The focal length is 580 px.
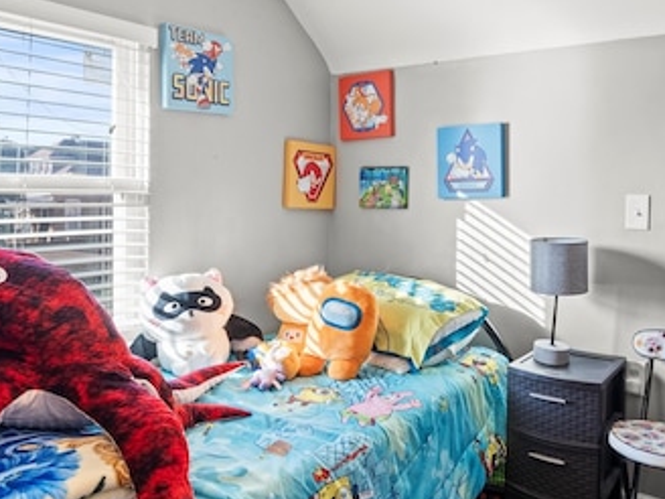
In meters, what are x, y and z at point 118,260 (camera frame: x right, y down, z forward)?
(-0.82, 0.03, 2.47)

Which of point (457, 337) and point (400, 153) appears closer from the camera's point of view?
point (457, 337)

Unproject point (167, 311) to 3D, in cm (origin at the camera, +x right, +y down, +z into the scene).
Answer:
(-57, 21, 225)

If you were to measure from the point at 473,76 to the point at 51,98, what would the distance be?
5.74ft

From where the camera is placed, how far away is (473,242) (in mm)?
2748

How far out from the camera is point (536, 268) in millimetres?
2218

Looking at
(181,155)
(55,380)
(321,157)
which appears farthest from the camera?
(321,157)

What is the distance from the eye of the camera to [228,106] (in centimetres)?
270

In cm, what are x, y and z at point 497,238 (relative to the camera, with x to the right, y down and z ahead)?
(79, -6, 266)

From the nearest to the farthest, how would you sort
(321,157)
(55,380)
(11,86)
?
(55,380) → (11,86) → (321,157)

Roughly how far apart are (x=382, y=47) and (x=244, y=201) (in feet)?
3.47

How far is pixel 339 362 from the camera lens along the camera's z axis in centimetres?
223

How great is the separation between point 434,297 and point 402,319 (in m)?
0.24

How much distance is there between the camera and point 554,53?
94.7 inches

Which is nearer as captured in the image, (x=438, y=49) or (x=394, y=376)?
(x=394, y=376)

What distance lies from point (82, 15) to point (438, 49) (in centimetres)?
153

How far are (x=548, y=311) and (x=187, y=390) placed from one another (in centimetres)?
155

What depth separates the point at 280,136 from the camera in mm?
2964

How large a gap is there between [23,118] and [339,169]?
5.08 ft

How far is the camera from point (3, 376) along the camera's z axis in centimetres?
143

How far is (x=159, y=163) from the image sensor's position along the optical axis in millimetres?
2503

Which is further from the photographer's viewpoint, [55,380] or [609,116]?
[609,116]

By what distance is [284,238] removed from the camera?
3.05m
